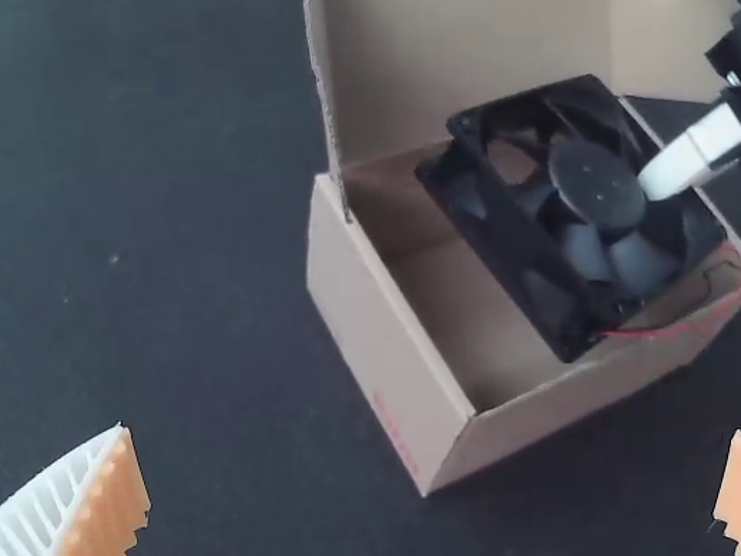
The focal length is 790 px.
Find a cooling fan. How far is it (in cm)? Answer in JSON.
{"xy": [582, 214], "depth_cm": 27.2}
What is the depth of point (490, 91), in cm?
35.0
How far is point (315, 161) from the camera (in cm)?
45.3
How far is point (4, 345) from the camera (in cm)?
34.9
